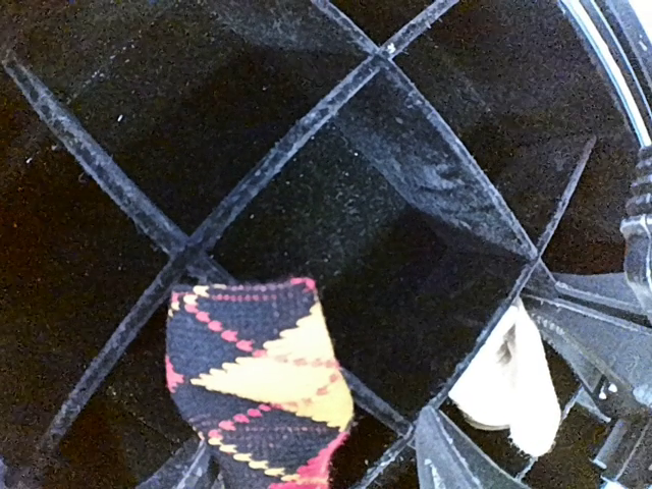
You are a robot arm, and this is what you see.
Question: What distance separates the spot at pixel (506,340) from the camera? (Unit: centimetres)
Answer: 10.0 centimetres

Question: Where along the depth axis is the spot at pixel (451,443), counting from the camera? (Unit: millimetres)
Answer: 68 millimetres

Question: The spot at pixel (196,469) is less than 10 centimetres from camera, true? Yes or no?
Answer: yes

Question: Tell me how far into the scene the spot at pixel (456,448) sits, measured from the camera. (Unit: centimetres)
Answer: 6.5 centimetres

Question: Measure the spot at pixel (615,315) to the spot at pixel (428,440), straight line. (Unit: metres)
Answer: 0.078 metres

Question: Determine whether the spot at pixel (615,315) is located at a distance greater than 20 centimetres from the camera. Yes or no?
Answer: no

